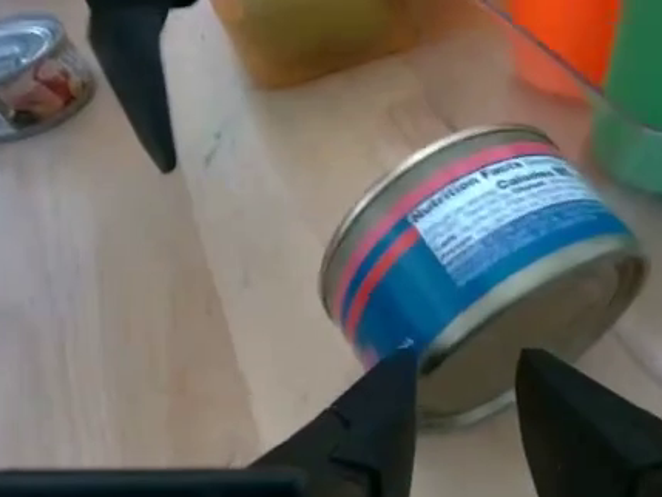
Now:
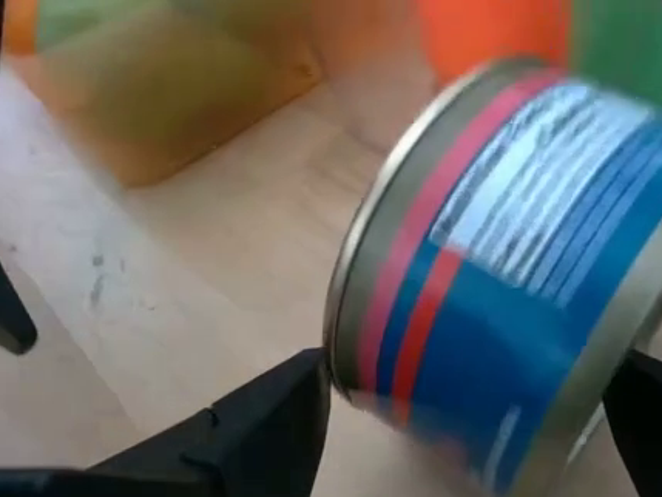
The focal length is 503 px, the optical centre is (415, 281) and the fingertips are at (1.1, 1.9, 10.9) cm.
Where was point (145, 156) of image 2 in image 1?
[270, 69]
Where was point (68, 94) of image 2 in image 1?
[232, 9]
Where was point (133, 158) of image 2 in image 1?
[262, 68]
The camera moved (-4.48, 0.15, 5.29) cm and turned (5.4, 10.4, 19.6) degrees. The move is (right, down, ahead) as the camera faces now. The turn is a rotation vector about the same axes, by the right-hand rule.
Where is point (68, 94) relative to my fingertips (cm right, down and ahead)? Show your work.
In image 1: (232, 9)
Lens distortion: small
Corrected for the turn = (232, 9) rotated by (-5.4, -10.4, -19.6) degrees = (51, 139)
Shift in y = 139 − 94 = 45 px
Pixels from centre = 139 − 281 = -142 px
Depth = (focal length × move down − pixels from centre × move ahead) ÷ shift = (503 × 0.15 − (-142) × 5.29) ÷ 45 = (75.45 − (-751.18)) ÷ 45 = 826.63 ÷ 45 = 18.4 cm
Right of the camera ≈ -12.9 cm
Down from the camera ≈ -6.9 cm
From the fingertips = (right, down, depth) − fingertips = (-12.9, -6.9, 18.4) − (1.1, 1.9, 10.9) = (-14.0, -8.8, 7.5) cm
Would the fingertips close on that exact spot? no
